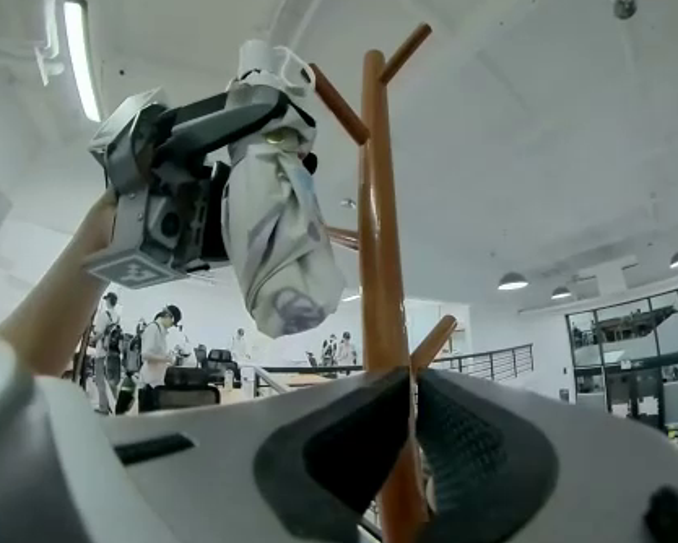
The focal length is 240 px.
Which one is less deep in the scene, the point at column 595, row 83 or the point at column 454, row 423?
The point at column 454, row 423

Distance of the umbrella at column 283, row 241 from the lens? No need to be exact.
14 centimetres

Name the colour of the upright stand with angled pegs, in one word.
Brown

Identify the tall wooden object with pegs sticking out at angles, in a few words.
A wooden coat rack

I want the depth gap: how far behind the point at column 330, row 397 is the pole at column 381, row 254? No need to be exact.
10 centimetres

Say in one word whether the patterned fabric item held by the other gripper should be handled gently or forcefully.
Gently

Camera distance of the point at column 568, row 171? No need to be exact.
233 centimetres

